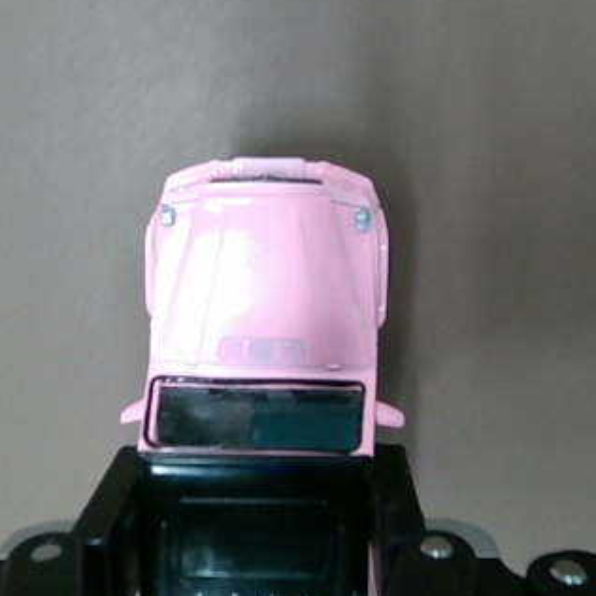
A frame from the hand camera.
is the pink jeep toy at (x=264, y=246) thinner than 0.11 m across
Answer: yes
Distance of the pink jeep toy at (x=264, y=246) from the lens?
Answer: The pink jeep toy at (x=264, y=246) appears at a camera distance of 5.7 in.
